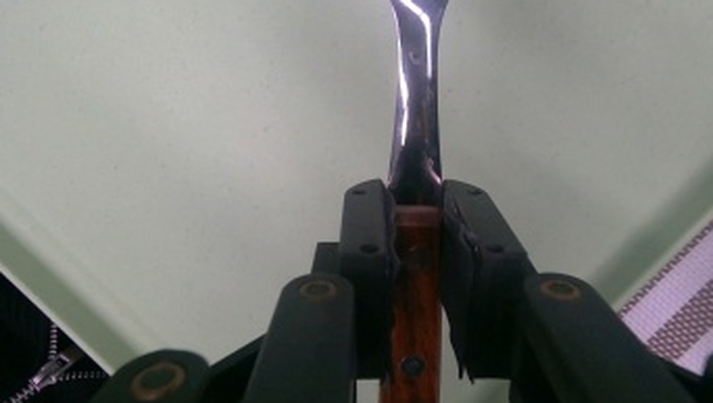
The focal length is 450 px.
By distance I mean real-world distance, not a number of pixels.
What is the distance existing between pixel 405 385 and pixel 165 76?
0.464 ft

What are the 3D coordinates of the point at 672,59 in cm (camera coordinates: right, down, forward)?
(10.3, -4.6, 14.1)

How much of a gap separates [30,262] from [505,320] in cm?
18.6

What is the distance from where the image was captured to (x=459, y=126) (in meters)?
0.15

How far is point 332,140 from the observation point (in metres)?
0.16

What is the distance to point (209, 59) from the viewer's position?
167 mm

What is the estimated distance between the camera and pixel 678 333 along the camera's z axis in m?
0.15

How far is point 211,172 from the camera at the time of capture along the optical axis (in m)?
0.17

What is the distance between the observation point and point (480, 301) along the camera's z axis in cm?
7.4

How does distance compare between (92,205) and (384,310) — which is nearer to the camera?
(384,310)

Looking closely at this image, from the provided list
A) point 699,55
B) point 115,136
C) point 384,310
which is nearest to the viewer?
point 384,310

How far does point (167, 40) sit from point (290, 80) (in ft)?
0.17

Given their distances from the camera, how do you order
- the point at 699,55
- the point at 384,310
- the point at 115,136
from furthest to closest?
the point at 115,136, the point at 699,55, the point at 384,310

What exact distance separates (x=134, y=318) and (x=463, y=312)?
0.503 ft

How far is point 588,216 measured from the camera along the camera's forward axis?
0.15 m

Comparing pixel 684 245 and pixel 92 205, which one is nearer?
pixel 684 245

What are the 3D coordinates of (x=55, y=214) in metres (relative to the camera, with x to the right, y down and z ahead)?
(-0.120, 0.005, 0.185)

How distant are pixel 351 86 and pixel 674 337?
14.1cm

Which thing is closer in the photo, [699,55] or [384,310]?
[384,310]

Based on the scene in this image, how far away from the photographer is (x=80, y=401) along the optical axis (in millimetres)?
226

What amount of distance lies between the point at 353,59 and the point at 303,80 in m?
0.02

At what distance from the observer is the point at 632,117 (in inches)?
5.69

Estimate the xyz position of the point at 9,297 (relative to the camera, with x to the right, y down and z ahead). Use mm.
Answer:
(-173, 48, 233)
